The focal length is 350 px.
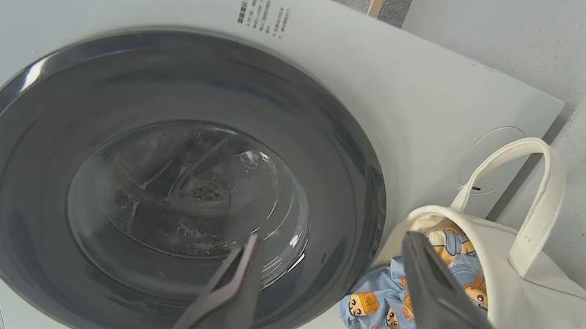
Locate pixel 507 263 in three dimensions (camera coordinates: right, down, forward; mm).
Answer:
(214, 99, 324)

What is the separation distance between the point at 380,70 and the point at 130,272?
1.431 ft

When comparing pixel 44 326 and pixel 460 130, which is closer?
pixel 460 130

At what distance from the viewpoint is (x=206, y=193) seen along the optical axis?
1.601ft

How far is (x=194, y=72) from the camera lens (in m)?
0.342

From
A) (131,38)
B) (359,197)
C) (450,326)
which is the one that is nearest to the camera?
(450,326)

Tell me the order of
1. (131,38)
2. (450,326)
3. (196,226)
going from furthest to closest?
1. (196,226)
2. (131,38)
3. (450,326)

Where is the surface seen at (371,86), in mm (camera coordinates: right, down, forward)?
(91, -90, 407)

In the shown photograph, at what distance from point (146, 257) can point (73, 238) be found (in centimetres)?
9.5

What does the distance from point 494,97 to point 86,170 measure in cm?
50.3

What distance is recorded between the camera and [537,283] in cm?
32.1

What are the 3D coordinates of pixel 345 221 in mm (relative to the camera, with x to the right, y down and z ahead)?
(69, 76, 458)

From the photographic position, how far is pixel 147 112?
375 mm

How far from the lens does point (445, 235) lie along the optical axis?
402 mm

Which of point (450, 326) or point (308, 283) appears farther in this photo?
point (308, 283)

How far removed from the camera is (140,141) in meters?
0.424

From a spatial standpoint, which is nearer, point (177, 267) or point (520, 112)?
point (520, 112)

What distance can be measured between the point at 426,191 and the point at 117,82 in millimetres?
398

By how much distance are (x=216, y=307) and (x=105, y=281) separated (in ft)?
1.623

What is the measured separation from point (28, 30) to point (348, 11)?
0.979 feet

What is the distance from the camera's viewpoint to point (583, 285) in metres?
0.395

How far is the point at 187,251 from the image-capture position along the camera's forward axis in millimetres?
530

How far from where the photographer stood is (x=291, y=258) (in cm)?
52.4
